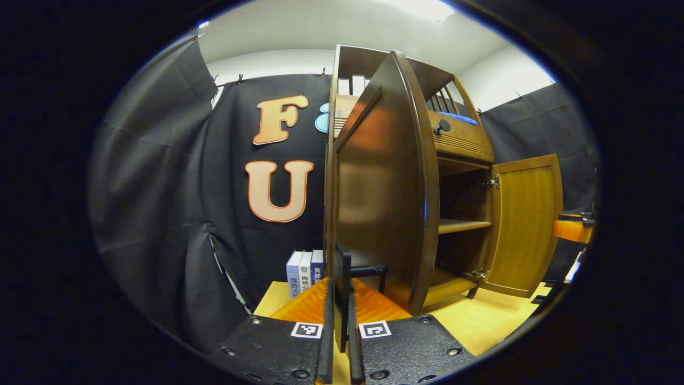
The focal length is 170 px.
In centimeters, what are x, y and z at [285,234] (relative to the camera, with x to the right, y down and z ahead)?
(-23.9, 19.9, 71.9)

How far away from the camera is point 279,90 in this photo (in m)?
0.741

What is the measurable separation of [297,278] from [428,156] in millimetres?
476

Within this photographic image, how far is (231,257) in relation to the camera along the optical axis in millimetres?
693

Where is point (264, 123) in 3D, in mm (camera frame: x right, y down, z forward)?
(-365, -395, 712)

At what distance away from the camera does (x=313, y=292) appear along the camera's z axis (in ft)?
0.358

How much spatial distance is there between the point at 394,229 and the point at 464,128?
50.2 centimetres

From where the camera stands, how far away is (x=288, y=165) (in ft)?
2.315

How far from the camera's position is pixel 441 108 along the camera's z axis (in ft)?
2.133

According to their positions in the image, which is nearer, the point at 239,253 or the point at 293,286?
the point at 293,286

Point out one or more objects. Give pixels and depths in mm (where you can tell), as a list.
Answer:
- cabinet [462,141]: 383 mm
- desk [481,321]

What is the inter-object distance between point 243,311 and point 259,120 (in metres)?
1.210

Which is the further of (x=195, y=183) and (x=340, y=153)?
(x=195, y=183)

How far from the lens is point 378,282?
0.143 m

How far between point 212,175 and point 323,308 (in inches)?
33.89

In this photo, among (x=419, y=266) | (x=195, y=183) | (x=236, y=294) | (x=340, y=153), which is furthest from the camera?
(x=236, y=294)

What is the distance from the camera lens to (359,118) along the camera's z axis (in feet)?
0.755

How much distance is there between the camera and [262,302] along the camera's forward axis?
0.479m
